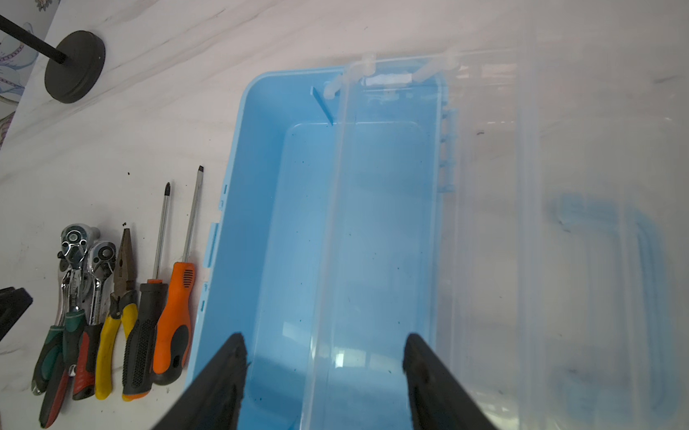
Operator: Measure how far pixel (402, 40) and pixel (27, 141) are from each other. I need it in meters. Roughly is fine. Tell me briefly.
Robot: The actual distance between pixel (402, 40) and pixel (27, 141) is close to 0.58 meters.
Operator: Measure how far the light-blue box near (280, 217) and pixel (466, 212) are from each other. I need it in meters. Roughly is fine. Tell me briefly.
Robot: The actual distance between the light-blue box near (280, 217) and pixel (466, 212) is close to 0.16 meters.
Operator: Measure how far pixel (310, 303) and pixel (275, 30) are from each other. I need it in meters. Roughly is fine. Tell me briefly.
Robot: The actual distance between pixel (310, 303) and pixel (275, 30) is close to 0.29 meters.
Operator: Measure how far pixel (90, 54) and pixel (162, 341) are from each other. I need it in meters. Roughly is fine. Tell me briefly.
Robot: The actual distance between pixel (90, 54) and pixel (162, 341) is close to 0.42 meters.
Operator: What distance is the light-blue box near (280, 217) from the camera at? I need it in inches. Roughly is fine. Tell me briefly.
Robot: The light-blue box near (280, 217) has a depth from the camera of 10 inches.
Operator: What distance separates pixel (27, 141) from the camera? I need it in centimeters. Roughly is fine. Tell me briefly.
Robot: Relative to the camera, pixel (27, 141) sits at a depth of 40 centimeters.
